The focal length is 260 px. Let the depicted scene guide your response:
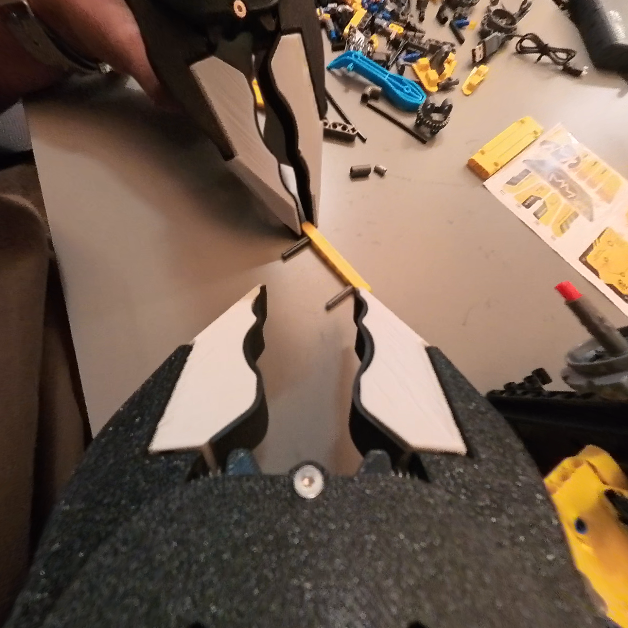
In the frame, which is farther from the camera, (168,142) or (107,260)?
(168,142)

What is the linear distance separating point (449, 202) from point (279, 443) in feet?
0.75

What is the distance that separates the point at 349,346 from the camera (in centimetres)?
17.8

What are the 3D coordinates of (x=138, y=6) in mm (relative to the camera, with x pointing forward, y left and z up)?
(111, 74, 129)

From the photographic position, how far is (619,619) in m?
0.09

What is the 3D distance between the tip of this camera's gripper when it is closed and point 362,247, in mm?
71

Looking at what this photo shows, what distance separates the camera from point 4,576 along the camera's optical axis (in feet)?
0.33

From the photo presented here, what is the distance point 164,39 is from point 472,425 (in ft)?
0.63

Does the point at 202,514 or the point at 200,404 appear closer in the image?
the point at 202,514

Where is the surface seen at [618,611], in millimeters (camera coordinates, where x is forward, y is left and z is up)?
(86, -99, -97)

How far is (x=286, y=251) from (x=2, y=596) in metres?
0.20

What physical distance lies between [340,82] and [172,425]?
1.021 ft

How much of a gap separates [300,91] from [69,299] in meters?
0.19

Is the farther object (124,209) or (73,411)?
(124,209)

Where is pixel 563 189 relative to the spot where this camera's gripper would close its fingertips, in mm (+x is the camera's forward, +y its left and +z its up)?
(87, -227, 99)

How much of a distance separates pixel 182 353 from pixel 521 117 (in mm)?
369

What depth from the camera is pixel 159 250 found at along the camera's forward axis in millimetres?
182

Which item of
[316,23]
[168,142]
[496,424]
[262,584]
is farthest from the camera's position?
[168,142]

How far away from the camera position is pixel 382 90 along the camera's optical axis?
0.800 feet

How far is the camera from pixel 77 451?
0.466 ft

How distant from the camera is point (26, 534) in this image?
11.1 cm

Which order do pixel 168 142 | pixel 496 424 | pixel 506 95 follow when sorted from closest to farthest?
1. pixel 496 424
2. pixel 168 142
3. pixel 506 95

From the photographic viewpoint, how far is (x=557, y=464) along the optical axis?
5.39 inches

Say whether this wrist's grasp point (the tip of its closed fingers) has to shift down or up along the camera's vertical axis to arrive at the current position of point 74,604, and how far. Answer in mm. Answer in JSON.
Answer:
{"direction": "down", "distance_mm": 57}

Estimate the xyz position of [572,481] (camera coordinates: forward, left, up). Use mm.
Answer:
(97, -95, -62)

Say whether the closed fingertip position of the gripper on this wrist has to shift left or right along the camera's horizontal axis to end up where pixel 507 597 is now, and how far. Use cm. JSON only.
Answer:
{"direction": "right", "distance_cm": 2.8}

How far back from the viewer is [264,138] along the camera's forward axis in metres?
0.20
